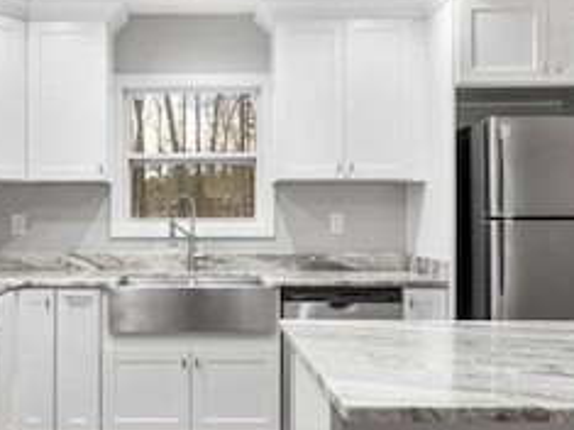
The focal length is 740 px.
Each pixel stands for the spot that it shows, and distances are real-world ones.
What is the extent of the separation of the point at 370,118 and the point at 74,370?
81.3 inches

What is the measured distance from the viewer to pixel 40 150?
391cm

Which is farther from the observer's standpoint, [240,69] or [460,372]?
[240,69]

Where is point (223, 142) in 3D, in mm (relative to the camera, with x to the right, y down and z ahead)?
(-402, -436, 4465)

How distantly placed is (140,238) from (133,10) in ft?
4.36

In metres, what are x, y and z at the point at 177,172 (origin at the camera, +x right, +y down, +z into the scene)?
(-0.68, -0.26, 4.44)

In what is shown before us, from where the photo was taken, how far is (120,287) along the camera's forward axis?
12.0 ft

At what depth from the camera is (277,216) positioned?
4405 mm

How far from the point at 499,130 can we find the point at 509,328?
5.43ft

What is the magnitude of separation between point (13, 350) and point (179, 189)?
1.42 metres

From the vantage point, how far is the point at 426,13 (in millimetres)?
4083

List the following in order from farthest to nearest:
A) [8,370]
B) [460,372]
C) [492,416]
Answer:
[8,370] → [460,372] → [492,416]

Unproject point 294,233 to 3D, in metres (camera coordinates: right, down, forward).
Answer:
(0.03, 0.11, 4.42)

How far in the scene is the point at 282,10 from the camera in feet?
13.2

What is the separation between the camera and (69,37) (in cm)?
394

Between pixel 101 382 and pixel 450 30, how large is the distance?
2.48 m

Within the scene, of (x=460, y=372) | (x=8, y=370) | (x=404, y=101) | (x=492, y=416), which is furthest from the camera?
(x=404, y=101)

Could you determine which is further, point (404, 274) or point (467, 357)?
point (404, 274)

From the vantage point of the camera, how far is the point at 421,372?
1470mm

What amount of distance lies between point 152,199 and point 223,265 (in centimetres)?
60

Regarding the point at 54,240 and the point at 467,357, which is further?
the point at 54,240

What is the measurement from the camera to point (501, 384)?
54.5 inches

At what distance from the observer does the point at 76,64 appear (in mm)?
3943
